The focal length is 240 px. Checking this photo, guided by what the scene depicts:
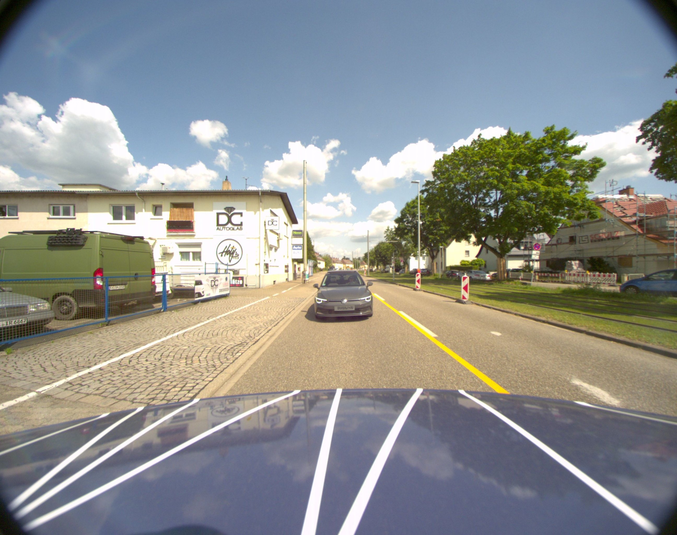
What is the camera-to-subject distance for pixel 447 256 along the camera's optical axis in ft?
196

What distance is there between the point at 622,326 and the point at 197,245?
2207cm

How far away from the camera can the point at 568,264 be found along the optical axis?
2625 centimetres

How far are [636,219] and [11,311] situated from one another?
137 ft

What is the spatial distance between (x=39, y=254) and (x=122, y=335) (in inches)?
149

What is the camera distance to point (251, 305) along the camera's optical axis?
34.6 feet

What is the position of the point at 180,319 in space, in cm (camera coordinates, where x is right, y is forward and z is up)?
(-504, 752, -157)

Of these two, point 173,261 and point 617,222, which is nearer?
point 173,261

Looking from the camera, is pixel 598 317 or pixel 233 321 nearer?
pixel 233 321

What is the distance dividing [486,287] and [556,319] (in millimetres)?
13782

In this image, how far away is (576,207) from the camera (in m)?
17.6

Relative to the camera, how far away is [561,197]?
712 inches

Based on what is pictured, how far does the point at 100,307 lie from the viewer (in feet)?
19.3

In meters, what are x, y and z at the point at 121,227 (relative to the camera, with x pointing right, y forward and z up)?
(-16.40, 17.89, 3.23)

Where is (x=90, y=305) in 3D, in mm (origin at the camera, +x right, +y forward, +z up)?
(-5974, 5705, -847)

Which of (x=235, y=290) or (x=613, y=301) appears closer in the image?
(x=613, y=301)

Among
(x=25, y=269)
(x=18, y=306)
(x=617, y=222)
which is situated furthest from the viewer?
(x=617, y=222)

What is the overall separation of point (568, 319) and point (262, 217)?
17.6 meters

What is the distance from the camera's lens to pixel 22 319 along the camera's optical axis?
4508mm

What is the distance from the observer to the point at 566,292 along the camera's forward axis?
14.4 metres

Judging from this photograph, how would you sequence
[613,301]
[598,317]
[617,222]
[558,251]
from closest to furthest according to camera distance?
[598,317]
[613,301]
[617,222]
[558,251]

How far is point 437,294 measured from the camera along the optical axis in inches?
573

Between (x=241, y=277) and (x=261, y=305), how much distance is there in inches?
330
